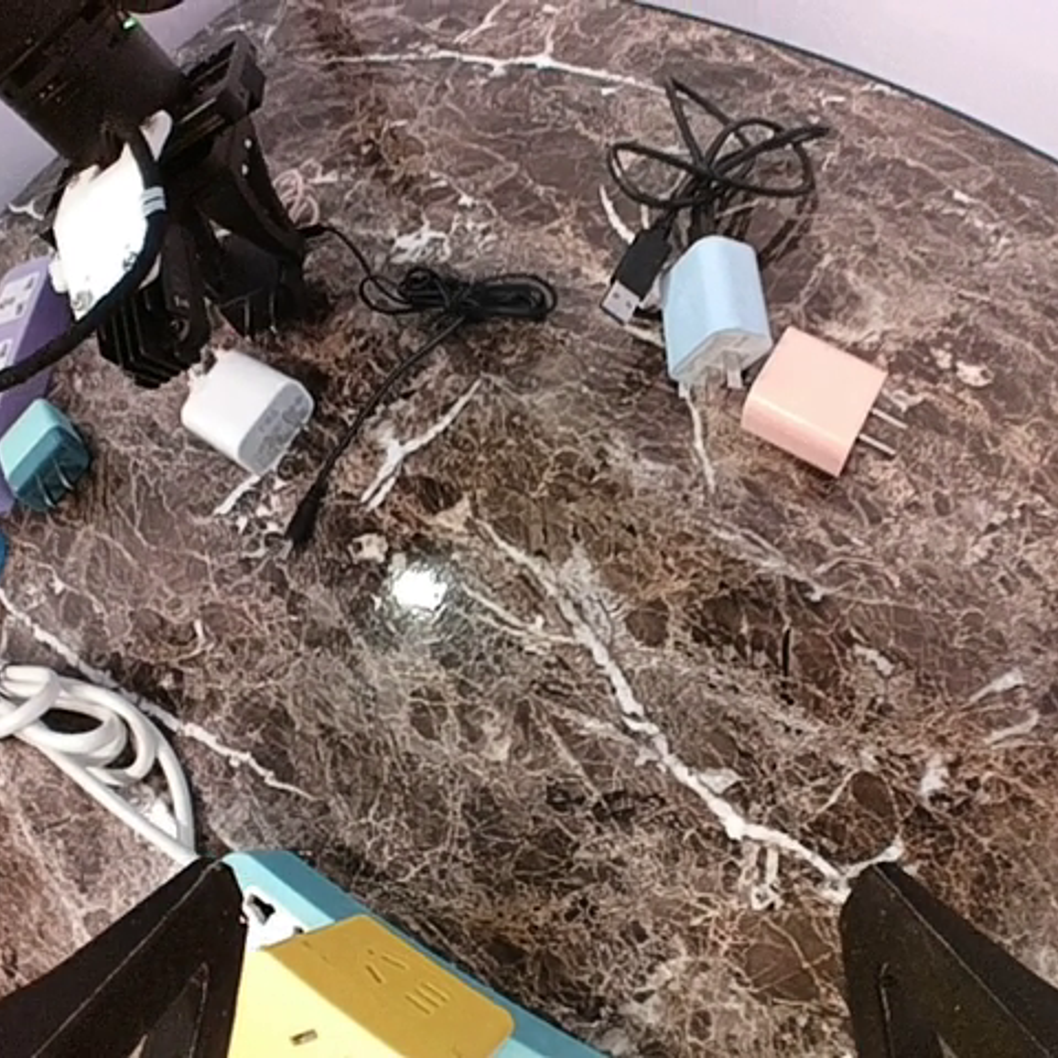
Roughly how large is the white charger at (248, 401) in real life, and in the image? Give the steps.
Actual size ≈ 4.2 cm
Opposite edges: (214, 449), (273, 368)
Apparent size = sqrt((273 - 214)^2 + (449 - 368)^2) = 100 px
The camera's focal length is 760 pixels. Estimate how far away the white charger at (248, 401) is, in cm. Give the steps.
Distance = focal length * actual size / apparent size = 760 * 4.2 / 100 = 31.9 cm
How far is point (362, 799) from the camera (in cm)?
25.4
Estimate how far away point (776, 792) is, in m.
0.232
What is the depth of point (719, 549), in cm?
26.8
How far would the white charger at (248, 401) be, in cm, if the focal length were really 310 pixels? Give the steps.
Distance = focal length * actual size / apparent size = 310 * 4.2 / 100 = 13.0 cm
